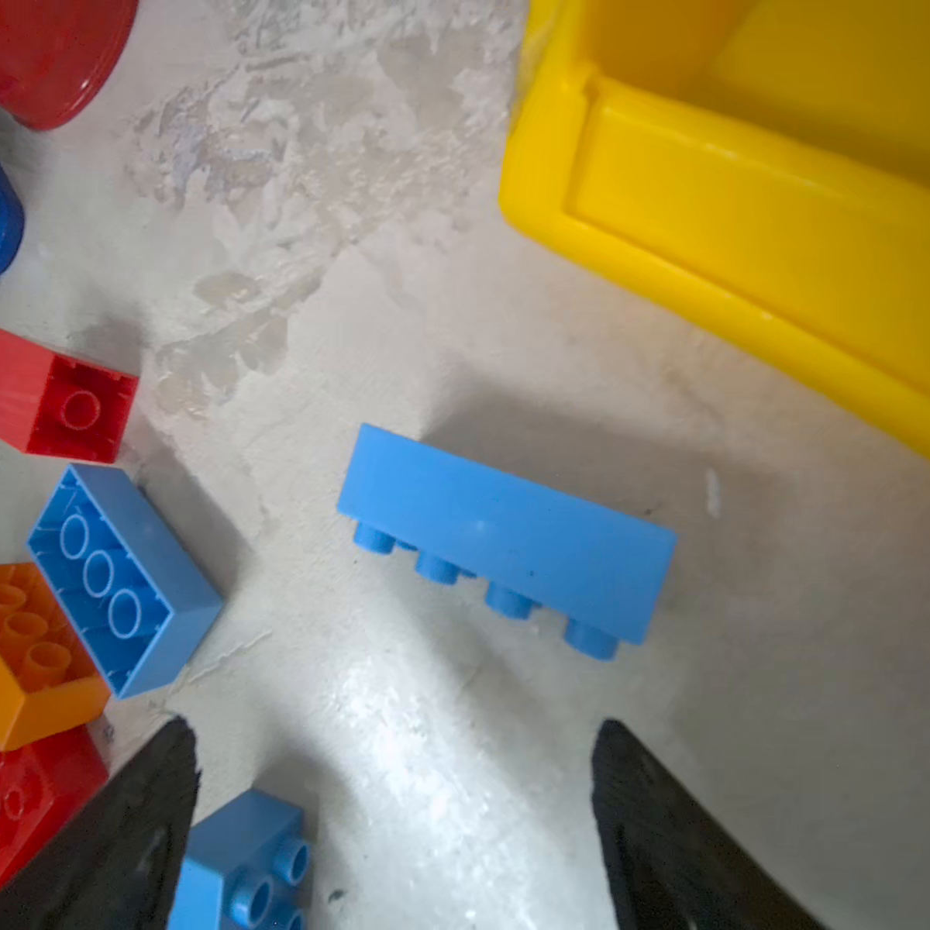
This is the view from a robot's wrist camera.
**Question:** If the light blue lego at 244,866 tows the blue studded plastic brick at 559,553 behind it, which way is the pair heading in the image, left or right?
(a) left
(b) right
**Answer:** (a) left

**Question:** If the photo were rotated 180 degrees, would the light blue lego at 244,866 be to the right or left of the blue studded plastic brick at 559,553?
(a) left
(b) right
**Answer:** (b) right

**Question:** If this photo were flipped left to right, which half would the part of the yellow bin at 859,179 appear in, right or left?
(a) left
(b) right
**Answer:** (a) left

